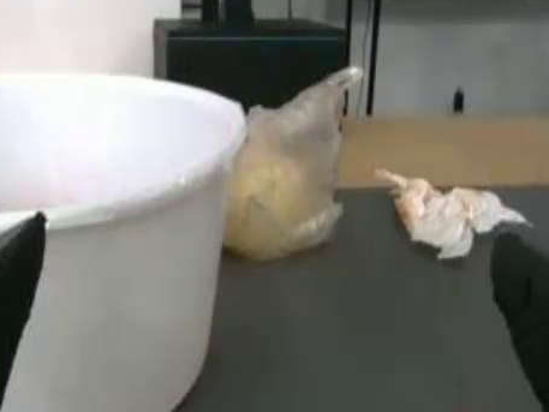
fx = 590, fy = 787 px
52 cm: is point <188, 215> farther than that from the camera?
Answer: no
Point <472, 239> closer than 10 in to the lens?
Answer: no
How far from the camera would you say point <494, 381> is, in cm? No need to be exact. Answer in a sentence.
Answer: Point <494, 381> sits 29 cm from the camera.
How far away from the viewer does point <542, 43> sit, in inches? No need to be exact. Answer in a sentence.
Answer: Point <542, 43> appears at a camera distance of 130 in.
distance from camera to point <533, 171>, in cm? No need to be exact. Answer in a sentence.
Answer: The depth of point <533, 171> is 60 cm.
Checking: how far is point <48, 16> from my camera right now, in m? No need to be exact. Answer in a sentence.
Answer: Point <48, 16> sits 0.72 m from the camera.
